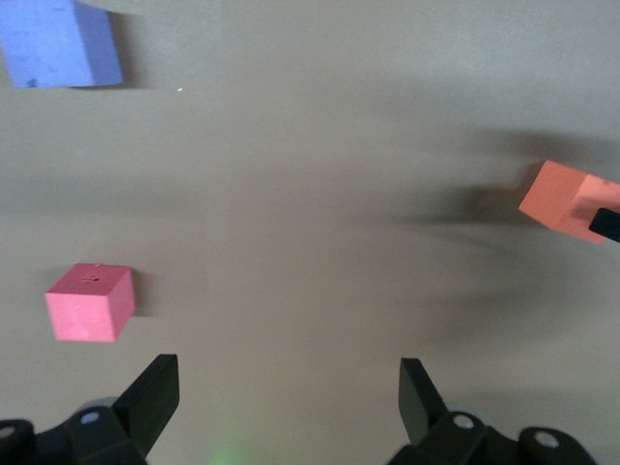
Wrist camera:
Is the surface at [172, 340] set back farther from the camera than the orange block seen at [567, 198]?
Yes.
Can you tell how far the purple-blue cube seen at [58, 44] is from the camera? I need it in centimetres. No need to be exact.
Around 28 centimetres.
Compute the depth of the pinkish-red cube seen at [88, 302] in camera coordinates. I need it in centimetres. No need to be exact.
Around 38 centimetres.
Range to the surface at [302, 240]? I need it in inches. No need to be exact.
Around 17 inches.
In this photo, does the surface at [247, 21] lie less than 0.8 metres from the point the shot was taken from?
Yes.
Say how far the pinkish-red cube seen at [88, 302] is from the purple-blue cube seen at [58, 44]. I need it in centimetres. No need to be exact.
Around 24 centimetres.
